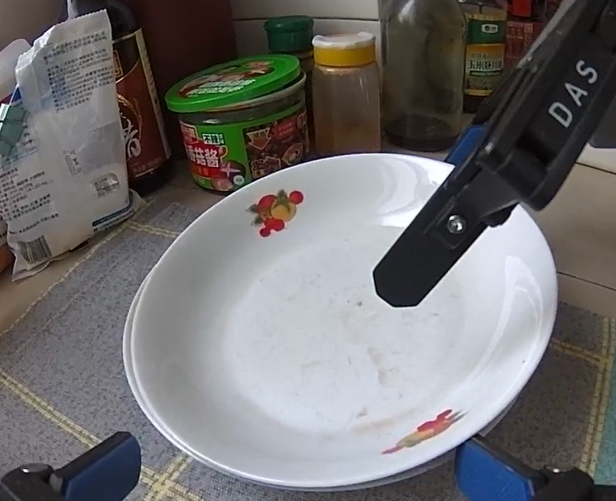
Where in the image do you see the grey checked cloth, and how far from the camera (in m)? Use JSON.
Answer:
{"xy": [41, 379], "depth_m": 0.226}

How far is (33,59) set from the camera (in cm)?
26.3

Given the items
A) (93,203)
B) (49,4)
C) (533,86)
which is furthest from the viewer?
(49,4)

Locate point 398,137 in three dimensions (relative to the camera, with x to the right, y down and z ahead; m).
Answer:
(0.074, -0.094, 0.393)

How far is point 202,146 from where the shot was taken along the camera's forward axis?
13.28 inches

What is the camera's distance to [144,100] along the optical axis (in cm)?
33.9

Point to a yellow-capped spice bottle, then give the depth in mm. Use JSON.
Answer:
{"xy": [346, 88], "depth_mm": 358}

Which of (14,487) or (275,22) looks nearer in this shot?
(14,487)

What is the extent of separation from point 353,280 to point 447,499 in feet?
0.33

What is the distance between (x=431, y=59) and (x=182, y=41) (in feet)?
0.64

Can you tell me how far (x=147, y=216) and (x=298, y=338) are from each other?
192 mm

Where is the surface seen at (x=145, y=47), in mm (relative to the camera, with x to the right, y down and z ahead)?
(-120, -156, 335)

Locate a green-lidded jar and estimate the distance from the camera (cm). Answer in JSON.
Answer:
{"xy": [240, 128], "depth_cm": 32.3}

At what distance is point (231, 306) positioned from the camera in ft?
0.69

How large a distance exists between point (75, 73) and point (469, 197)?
27.4 centimetres

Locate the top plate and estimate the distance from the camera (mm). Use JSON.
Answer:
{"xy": [306, 340], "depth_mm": 195}

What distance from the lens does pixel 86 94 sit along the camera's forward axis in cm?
29.3

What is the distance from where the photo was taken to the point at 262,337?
0.20 m

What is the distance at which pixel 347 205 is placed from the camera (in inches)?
9.65

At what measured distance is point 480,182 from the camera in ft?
0.39

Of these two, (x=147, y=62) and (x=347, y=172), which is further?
(x=147, y=62)
